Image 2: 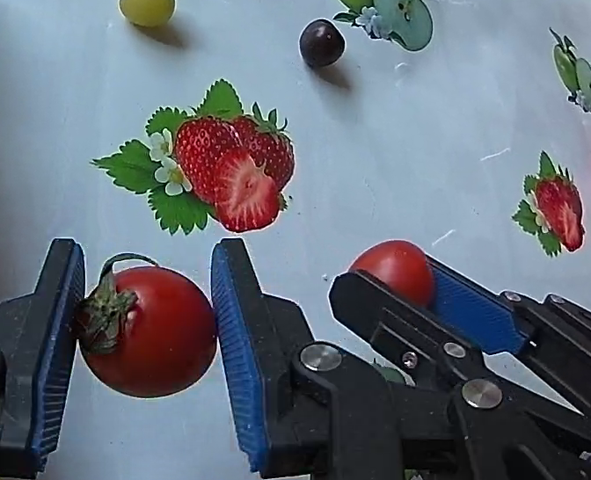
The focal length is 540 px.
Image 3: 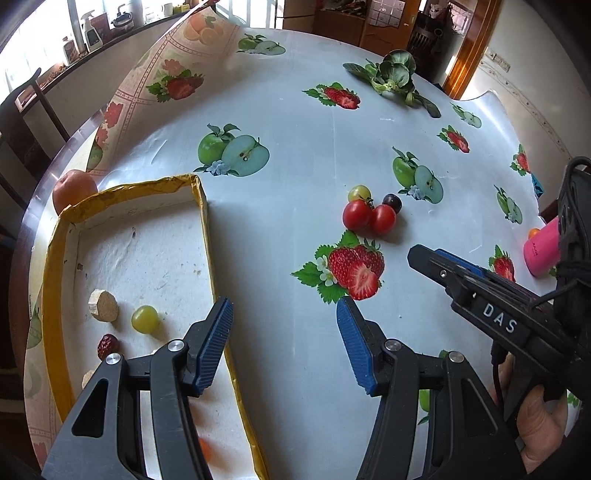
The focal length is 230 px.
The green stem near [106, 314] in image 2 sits 103 millimeters from the camera.
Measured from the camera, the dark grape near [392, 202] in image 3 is 228 millimeters away.
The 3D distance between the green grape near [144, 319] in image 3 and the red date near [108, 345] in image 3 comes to 53 millimeters.
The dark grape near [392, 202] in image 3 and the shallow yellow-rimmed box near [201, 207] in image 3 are 195 millimeters apart.
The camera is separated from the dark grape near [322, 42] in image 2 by 269 millimeters.
